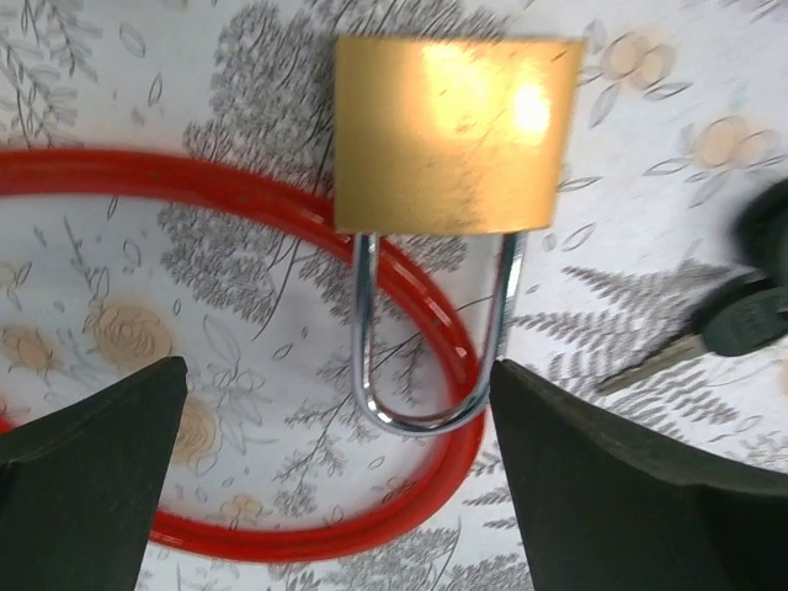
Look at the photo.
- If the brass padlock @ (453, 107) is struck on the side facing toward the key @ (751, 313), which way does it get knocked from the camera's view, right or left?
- Left.
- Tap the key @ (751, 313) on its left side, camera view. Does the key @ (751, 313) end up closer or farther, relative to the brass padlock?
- Farther.
